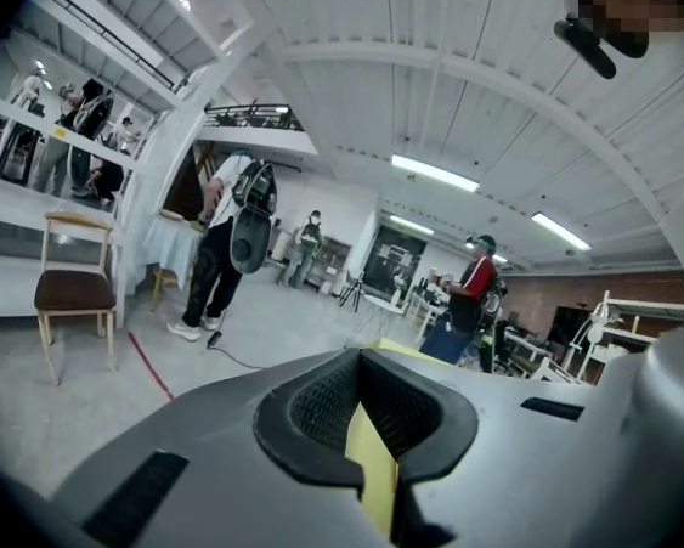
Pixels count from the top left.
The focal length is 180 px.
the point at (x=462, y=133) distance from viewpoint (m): 1.53
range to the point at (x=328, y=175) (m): 4.27
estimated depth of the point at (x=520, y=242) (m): 3.09
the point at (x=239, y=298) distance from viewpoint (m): 2.23
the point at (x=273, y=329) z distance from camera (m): 1.92
